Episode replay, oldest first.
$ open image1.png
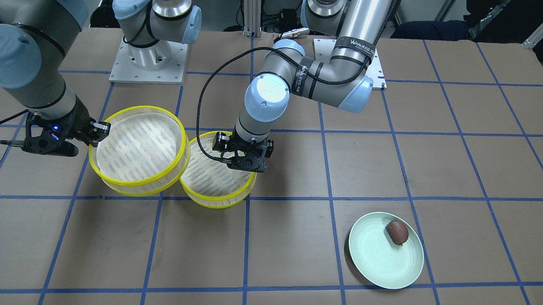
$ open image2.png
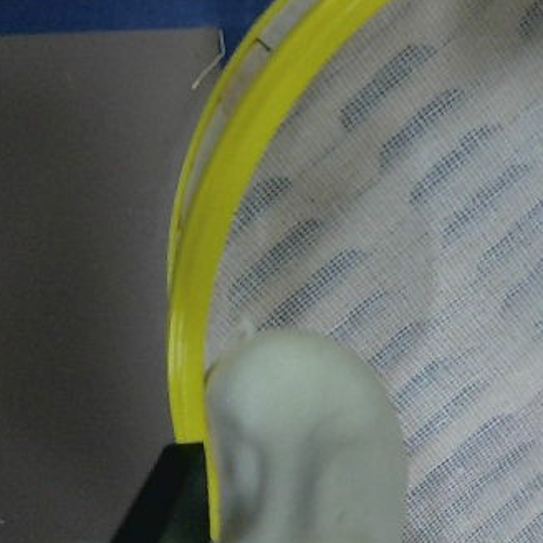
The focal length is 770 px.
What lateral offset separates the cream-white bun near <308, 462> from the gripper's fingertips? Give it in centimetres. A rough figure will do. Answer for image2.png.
I'd say 3 centimeters left.

